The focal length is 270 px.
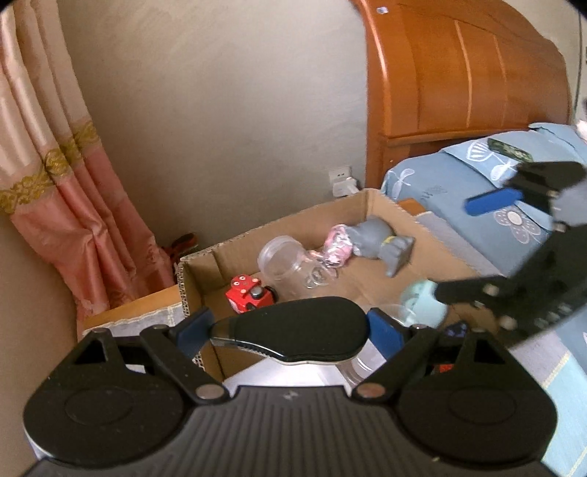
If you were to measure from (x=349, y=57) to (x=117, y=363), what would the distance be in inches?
34.52

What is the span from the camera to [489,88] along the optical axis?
657 mm

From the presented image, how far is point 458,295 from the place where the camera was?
0.144 meters

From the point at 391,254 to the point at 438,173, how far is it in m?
0.520

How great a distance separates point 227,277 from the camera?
1.030 feet

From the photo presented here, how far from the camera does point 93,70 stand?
0.447 metres

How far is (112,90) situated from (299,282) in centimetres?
67.1

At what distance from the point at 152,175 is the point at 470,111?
1.029m

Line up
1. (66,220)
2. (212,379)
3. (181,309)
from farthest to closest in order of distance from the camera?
1. (66,220)
2. (181,309)
3. (212,379)

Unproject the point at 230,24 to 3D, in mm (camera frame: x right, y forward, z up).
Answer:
(-153, 514, 563)

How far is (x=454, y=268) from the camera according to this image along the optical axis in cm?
23.7

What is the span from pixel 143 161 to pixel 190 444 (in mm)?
791

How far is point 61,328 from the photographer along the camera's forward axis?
423 millimetres

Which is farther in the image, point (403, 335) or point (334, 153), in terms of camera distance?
point (334, 153)

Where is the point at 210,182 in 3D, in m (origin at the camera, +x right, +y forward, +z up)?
(-0.240, 0.787, 0.192)

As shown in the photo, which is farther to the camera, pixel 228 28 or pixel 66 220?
pixel 228 28

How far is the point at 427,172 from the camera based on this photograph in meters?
0.661

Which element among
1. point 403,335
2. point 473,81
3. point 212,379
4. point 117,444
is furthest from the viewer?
point 473,81

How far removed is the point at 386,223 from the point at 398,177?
0.440 metres

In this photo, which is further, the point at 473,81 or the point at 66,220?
the point at 473,81

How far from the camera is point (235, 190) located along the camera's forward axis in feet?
2.733

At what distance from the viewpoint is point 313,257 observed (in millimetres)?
331

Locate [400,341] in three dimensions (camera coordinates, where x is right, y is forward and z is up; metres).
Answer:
(0.046, 0.102, -0.040)
